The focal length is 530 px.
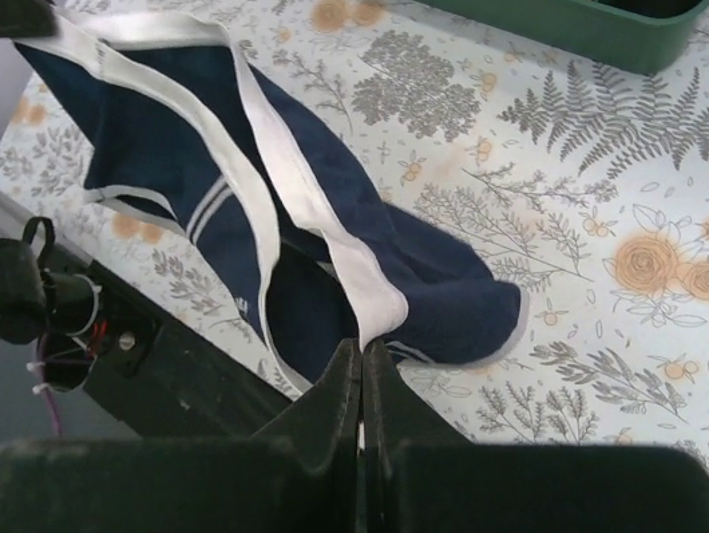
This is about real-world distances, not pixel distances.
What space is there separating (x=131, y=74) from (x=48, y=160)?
511mm

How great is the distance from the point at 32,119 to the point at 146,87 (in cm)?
56.2

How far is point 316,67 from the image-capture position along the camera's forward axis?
0.510 m

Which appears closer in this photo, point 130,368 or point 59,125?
point 130,368

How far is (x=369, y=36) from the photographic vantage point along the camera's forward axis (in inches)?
19.41

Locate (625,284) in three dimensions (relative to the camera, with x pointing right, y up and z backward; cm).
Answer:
(19.8, -1.3, -37.6)

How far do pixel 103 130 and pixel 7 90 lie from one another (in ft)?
1.952

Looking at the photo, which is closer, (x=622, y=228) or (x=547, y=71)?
(x=622, y=228)

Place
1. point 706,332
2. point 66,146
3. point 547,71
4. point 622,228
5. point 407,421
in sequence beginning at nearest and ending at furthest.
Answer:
point 407,421 < point 706,332 < point 622,228 < point 547,71 < point 66,146

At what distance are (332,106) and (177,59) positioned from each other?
28.0 centimetres

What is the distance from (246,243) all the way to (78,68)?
0.104 meters

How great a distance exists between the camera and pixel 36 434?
0.584 m

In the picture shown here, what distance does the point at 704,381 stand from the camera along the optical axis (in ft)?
1.141

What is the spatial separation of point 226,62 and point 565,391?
12.45 inches

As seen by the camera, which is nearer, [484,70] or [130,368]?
[484,70]

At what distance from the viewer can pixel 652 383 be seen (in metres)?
0.360

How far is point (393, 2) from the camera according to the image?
48.8 centimetres

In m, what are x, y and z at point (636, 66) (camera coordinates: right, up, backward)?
(0.208, 0.148, -0.384)

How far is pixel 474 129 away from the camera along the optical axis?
0.439 m

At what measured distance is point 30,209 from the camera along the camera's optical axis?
2.107 feet

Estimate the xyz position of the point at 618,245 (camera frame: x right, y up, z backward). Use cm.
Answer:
(19.5, 1.5, -38.2)

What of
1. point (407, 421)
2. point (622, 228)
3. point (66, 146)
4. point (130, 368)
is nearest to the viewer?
point (407, 421)

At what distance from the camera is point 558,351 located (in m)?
0.387
